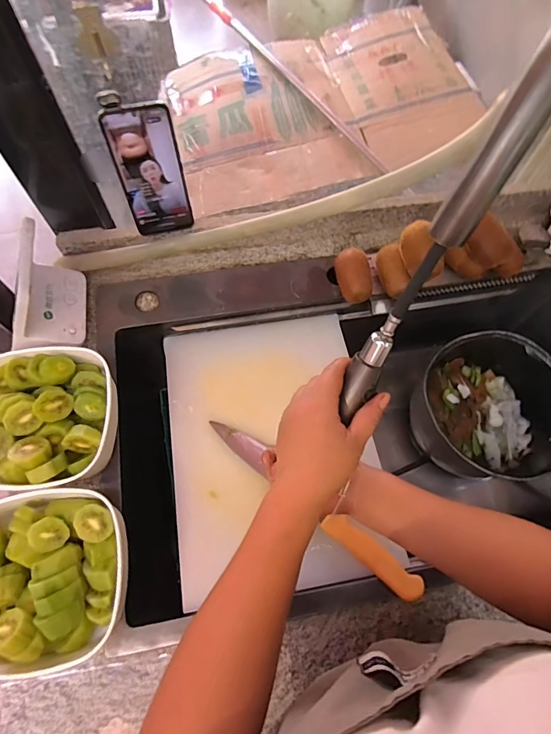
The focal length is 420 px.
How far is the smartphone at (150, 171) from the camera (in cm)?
51.5
